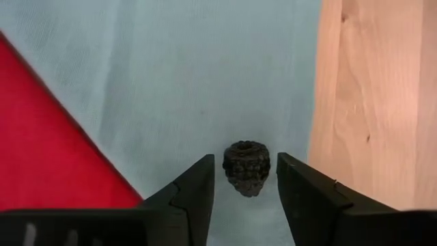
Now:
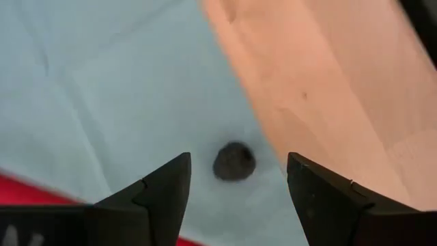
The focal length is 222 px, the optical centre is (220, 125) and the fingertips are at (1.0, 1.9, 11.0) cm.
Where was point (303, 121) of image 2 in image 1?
[350, 162]
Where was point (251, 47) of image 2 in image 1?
[345, 58]
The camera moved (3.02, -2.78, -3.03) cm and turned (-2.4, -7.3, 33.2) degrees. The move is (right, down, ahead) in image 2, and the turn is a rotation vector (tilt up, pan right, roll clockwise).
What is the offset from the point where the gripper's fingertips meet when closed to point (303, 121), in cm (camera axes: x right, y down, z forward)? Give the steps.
Same point in image 1: (350, 162)
Lens distortion: small
Corrected for the turn = (350, 162) rotated by (2.4, 7.3, -33.2) degrees = (386, 63)
Parallax in x = 386 - 303 = 83 px
Pixels from centre = 386 - 220 = 166 px
Depth = (focal length · move right - pixels from centre · move ahead) / parallax = (222 · 3.02 - 166 · (-3.03)) / 83 = (670.44 - (-502.98)) / 83 = 1173.42 / 83 = 14.1 cm
Right of the camera = (x - centre x) · depth / focal length = (303 - 220) · 14.1 / 222 = 5.3 cm
Down from the camera = (y - centre y) · depth / focal length = (121 - 125) · 14.1 / 222 = -0.3 cm
Offset = (right, down, depth) - fingertips = (5.3, -0.3, 14.1) - (1.0, 1.9, 11.0) = (4.3, -2.2, 3.1) cm
Would closing now pinch that exact spot? no
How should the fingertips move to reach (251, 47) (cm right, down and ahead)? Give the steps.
Same point in image 1: (345, 58)
Lens distortion: small
Corrected for the turn = (345, 58) rotated by (2.4, 7.3, -33.2) degrees = (319, -29)
Parallax in y = -29 - 47 = -76 px
Pixels from centre = -29 - 125 = -154 px
Depth = (focal length · move down - pixels from centre · move ahead) / parallax = (222 · (-2.78) - (-154) · (-3.03)) / (-76) = (-617.16 - 466.62) / (-76) = -1083.78 / (-76) = 14.3 cm
Right of the camera = (x - centre x) · depth / focal length = (251 - 220) · 14.3 / 222 = 2.0 cm
Down from the camera = (y - centre y) · depth / focal length = (47 - 125) · 14.3 / 222 = -5.0 cm
Offset = (right, down, depth) - fingertips = (2.0, -5.0, 14.3) - (1.0, 1.9, 11.0) = (1.0, -6.9, 3.3) cm
Would closing now pinch that exact spot? no
